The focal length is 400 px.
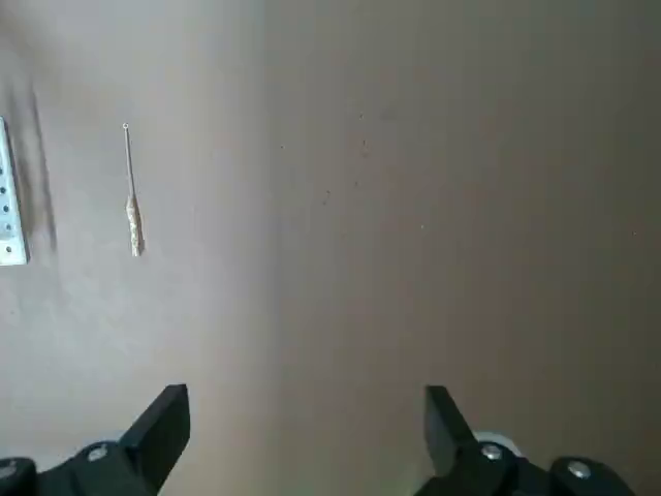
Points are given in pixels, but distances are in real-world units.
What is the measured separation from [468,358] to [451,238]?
0.19 m

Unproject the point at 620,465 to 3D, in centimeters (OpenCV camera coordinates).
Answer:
(46.1, 34.5, 63.7)

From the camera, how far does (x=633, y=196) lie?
57.4 centimetres

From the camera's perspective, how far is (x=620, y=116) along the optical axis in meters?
0.56

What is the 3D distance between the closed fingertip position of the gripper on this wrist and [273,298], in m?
0.47

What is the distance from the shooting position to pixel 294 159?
1.906ft

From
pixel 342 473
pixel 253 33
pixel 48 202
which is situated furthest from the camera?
pixel 342 473

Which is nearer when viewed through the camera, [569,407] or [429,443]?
[429,443]

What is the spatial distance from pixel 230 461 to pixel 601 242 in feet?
2.21

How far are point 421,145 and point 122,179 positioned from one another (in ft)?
1.46

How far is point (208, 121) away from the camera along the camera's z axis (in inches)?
22.68

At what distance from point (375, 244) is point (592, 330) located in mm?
358

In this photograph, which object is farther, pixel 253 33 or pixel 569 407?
pixel 569 407

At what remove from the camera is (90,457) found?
0.09 metres

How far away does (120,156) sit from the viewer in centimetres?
58.8

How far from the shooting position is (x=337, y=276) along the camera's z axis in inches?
23.83

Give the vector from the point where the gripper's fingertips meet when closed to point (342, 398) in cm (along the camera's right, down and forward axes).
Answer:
(2.5, 18.2, 47.9)

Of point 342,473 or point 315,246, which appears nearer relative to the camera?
point 315,246

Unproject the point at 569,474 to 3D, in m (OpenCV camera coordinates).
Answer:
(0.053, 0.050, 0.088)

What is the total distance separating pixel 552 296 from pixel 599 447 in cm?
26.6

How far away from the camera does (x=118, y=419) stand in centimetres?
65.2

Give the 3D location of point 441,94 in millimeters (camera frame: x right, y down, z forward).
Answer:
(154, -219, 561)

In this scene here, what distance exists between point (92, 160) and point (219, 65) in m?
0.24

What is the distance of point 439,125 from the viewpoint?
56.7cm

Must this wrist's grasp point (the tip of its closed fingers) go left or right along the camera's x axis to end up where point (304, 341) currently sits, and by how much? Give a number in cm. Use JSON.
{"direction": "left", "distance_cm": 3.5}

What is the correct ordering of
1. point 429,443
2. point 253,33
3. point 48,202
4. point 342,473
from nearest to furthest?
point 429,443, point 253,33, point 48,202, point 342,473

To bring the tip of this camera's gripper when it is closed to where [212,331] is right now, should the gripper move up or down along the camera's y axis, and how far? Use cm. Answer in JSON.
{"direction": "down", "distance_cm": 7.3}
